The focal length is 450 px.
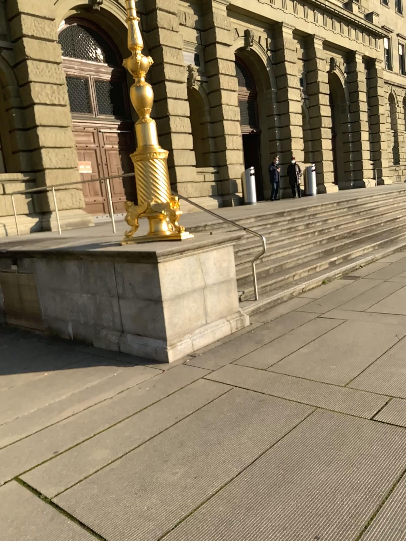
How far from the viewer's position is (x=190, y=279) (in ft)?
16.1

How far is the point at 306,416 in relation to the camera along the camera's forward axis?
3.06 metres

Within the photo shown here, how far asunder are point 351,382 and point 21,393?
2.77 metres

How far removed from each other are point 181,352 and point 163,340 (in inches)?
11.8

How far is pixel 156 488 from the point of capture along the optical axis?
2469 millimetres

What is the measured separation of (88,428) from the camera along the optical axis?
3.23m

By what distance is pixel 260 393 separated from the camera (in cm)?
352

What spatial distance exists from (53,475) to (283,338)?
273cm

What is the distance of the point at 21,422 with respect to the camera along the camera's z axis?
3.41 m

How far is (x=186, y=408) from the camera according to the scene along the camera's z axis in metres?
3.40

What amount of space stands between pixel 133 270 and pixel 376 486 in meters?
3.13

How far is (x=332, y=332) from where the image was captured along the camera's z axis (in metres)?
4.70

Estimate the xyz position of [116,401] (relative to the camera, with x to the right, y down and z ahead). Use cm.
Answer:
(-69, 110, 365)

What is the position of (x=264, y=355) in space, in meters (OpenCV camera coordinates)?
(0.60, 0.87, 4.35)

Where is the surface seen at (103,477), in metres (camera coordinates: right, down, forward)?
(-0.57, 1.23, 2.62)

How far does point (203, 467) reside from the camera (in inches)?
103

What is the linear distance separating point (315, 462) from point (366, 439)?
39 cm
